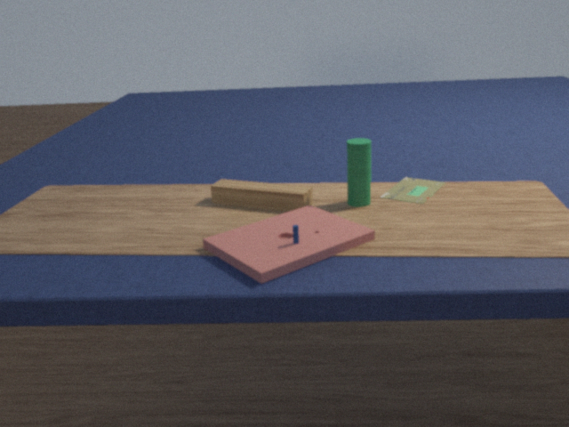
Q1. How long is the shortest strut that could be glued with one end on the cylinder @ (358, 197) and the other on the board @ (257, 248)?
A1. 4.9 centimeters

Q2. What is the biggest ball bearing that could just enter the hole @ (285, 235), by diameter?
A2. 1.6 centimeters

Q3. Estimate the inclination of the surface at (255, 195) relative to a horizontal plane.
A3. 89°

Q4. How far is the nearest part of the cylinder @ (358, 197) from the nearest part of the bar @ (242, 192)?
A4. 4.1 centimeters

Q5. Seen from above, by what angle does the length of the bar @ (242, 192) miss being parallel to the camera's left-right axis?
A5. 23°

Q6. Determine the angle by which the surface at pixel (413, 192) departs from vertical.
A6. 90°

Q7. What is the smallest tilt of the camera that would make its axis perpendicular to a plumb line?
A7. 21°

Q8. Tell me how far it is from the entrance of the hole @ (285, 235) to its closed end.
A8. 0.4 centimeters

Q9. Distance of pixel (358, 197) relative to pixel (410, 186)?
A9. 9.8 centimeters

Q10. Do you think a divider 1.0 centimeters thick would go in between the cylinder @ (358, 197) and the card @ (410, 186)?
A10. Yes

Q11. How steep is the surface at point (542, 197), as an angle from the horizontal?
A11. 0°

